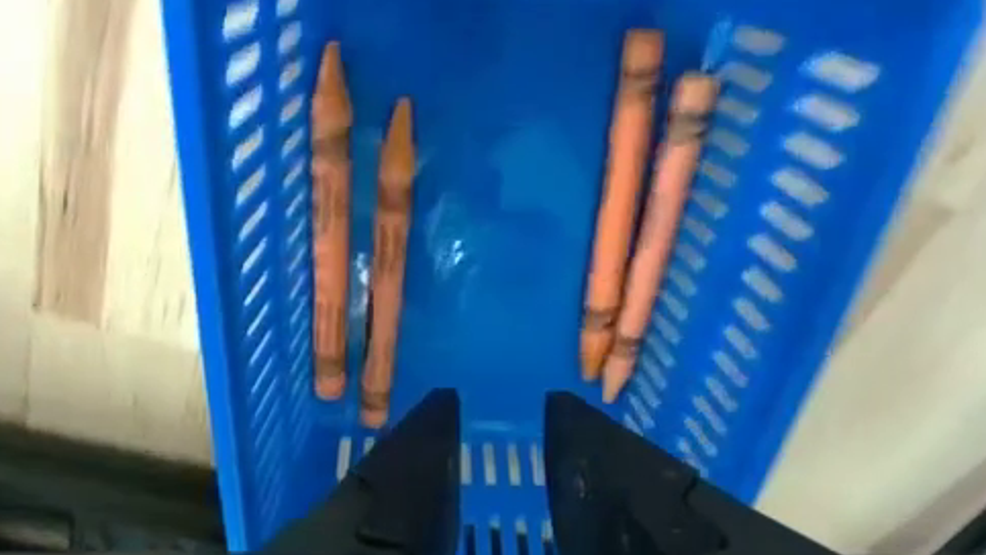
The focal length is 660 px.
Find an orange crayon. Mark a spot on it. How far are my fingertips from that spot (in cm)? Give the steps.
Where the fingertips would meet: at (506, 419), depth ≈ 11.0 cm
Orange crayon: at (639, 60), depth ≈ 14.1 cm
Ahead = object depth − fingertip depth = 14.1 − 11.0 = 3.1 cm
Right of the fingertips ≈ 3.2 cm
Down from the fingertips ≈ -7.1 cm
Straight-line distance = √(ahead² + right² + down²) = √(3.1² + 3.2² + (-7.1)²) = 8.4 cm
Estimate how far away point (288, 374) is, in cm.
15.5
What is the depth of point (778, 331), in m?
0.127
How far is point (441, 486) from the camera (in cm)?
7.2
